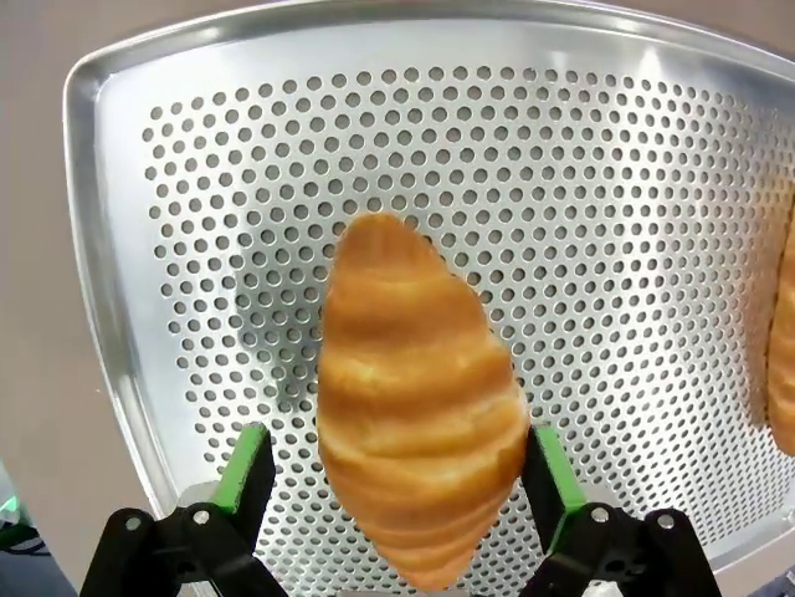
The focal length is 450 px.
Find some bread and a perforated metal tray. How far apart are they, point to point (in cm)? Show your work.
Bread: at (424, 422), depth ≈ 11.8 cm
Perforated metal tray: at (589, 156), depth ≈ 14.4 cm
Offset in the image plane ≈ 10.4 cm
Depth offset = 14.4 - 11.8 = 2.6 cm
Total distance = √(offset in the image plane² + depth offset²) = √(10.4² + 2.6²) = 10.7 cm
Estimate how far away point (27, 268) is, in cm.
14.1
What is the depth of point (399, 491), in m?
0.120
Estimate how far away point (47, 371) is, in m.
0.153
